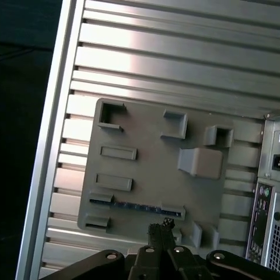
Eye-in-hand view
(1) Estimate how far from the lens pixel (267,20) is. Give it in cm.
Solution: 37 cm
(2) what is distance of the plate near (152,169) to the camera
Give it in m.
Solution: 0.36 m
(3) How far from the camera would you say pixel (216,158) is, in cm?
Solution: 22 cm
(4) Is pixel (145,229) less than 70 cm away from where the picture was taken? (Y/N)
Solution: Y
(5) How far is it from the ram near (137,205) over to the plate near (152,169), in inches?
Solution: 2 in
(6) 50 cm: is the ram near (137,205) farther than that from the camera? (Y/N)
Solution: N
